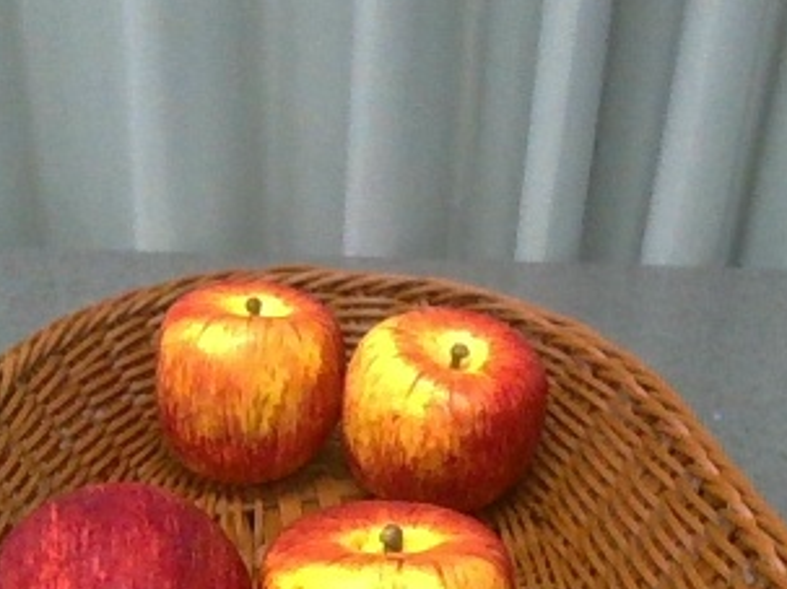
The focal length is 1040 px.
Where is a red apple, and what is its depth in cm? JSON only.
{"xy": [248, 377], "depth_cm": 35.6}
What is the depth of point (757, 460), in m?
0.445
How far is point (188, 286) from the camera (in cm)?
42.7
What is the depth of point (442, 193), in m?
0.673
